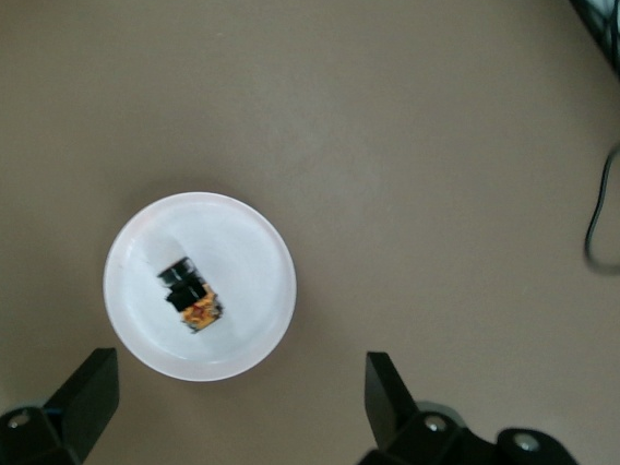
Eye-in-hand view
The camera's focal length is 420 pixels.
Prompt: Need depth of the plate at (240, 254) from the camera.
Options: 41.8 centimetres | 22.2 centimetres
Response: 41.8 centimetres

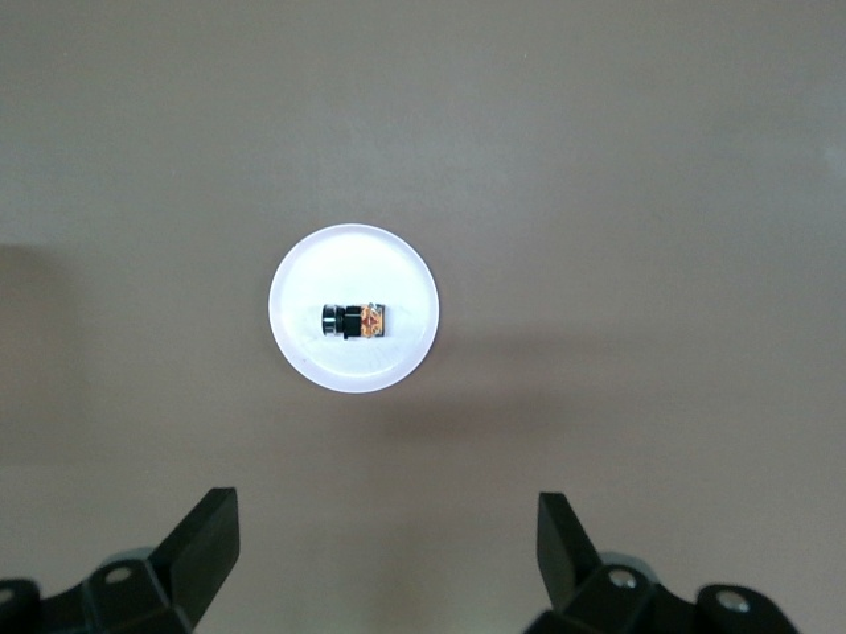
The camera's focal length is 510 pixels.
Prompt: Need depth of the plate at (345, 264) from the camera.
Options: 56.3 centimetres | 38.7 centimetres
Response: 56.3 centimetres

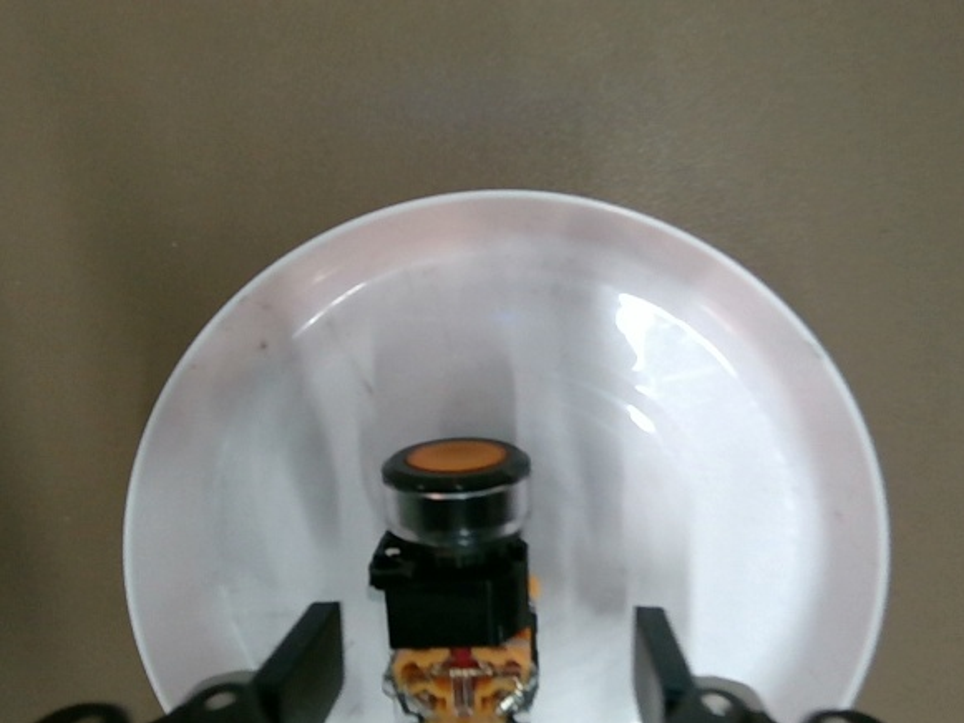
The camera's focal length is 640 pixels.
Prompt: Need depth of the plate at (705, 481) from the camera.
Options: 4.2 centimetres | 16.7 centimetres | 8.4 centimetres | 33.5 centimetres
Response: 16.7 centimetres

